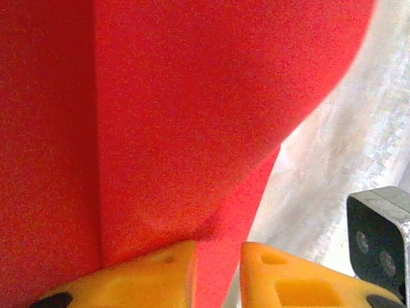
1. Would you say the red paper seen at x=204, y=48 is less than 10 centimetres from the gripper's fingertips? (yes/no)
yes
